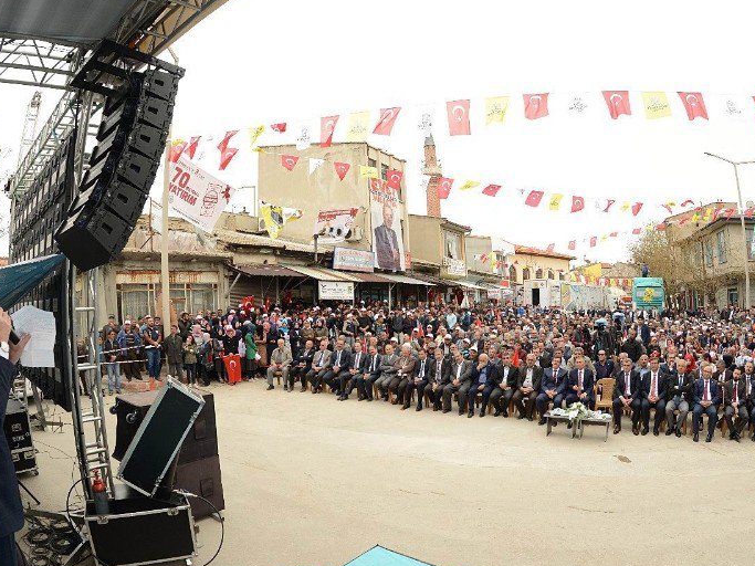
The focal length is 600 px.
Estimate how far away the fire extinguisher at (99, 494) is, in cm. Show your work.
Endpoints: (96, 468), (103, 515)
Physical size ≈ 40.6 cm
Size in pixels = √((103 - 96)² + (515 - 468)²) = 48 px
Depth = focal length × physical size / size in pixels = 600 × 40.6 / 48 = 507.5 cm
